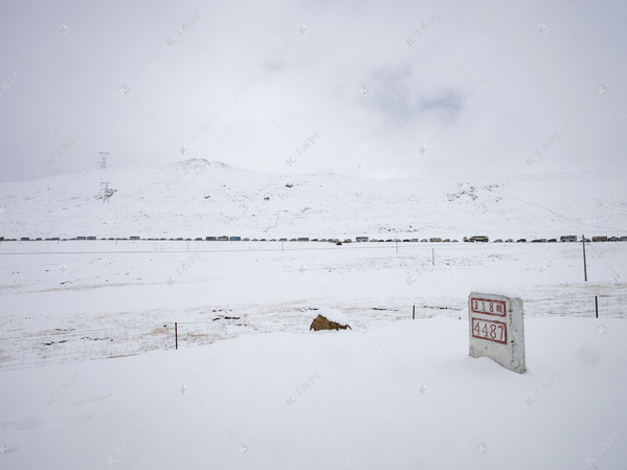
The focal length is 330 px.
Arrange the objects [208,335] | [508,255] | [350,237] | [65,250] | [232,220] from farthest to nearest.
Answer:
[232,220] → [350,237] → [65,250] → [508,255] → [208,335]

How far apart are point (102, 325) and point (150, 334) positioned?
2.61 meters

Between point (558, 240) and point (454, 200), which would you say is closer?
point (558, 240)

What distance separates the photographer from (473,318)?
5.00m

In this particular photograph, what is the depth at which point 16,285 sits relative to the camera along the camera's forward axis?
1916 centimetres

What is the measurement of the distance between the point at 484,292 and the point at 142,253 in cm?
3085

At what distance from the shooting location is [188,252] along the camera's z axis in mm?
31464

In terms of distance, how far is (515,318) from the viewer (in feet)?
14.7

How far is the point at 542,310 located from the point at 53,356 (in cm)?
1416

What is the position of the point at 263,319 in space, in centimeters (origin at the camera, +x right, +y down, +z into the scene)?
(-164, 283, 1114)

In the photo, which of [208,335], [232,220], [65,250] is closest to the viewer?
[208,335]

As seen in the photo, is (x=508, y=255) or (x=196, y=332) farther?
(x=508, y=255)

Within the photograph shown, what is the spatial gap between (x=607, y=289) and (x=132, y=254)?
32518 millimetres

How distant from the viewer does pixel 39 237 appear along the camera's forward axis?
4850 centimetres

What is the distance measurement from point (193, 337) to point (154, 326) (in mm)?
2379

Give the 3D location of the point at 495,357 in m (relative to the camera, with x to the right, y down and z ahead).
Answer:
(2.72, 1.82, 4.71)

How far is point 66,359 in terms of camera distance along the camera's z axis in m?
8.08

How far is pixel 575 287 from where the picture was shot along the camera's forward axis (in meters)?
14.4

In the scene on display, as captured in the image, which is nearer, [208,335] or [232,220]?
[208,335]

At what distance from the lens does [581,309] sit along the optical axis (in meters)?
10.2

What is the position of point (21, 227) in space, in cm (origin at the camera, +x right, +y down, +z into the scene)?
(-4662, -122, 5610)

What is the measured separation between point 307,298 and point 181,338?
6374 mm

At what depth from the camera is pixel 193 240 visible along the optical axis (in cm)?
4454
